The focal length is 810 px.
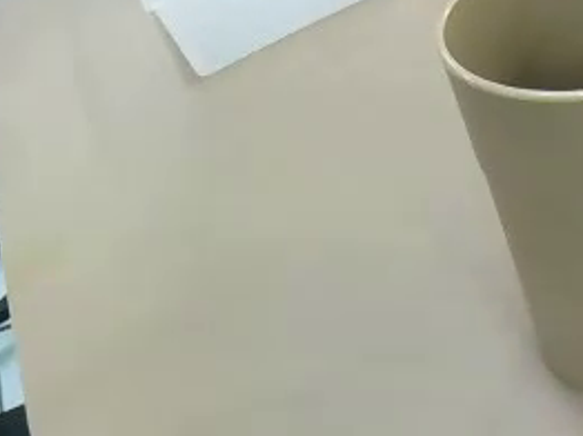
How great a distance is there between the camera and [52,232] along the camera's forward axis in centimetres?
53.4

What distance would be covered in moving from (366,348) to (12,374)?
411 mm

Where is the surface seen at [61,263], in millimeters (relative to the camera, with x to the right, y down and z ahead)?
(-148, 27, 506)

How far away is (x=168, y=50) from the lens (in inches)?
26.11

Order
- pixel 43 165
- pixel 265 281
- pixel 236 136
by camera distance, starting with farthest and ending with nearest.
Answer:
pixel 43 165 → pixel 236 136 → pixel 265 281

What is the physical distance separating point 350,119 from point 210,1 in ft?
0.474

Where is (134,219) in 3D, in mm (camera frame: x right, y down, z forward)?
(-99, -1, 509)

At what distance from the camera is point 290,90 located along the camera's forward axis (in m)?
0.551

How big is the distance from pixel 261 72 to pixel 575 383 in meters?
0.345

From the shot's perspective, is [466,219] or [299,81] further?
[299,81]

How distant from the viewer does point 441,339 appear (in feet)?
1.181

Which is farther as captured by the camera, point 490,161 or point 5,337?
point 5,337

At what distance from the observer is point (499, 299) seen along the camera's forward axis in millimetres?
364

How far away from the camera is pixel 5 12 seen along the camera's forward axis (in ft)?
3.011

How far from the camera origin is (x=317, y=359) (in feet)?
1.235

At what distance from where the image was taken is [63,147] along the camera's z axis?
610 millimetres

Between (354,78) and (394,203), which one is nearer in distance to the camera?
(394,203)

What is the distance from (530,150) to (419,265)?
173 mm

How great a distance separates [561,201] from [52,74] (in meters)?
0.584

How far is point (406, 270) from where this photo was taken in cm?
39.8

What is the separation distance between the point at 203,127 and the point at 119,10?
283mm

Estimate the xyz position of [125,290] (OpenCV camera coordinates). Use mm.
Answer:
(-96, 41, 463)

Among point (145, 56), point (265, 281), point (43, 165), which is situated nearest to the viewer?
point (265, 281)
